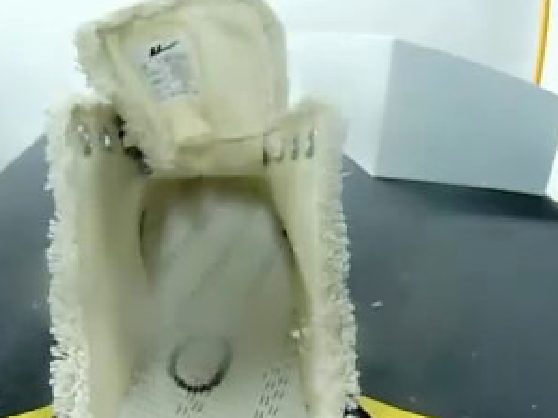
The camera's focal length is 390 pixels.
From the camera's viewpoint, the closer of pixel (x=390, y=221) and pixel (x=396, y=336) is pixel (x=396, y=336).
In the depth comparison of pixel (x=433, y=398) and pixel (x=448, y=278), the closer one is pixel (x=433, y=398).
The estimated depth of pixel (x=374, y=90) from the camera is 381mm.
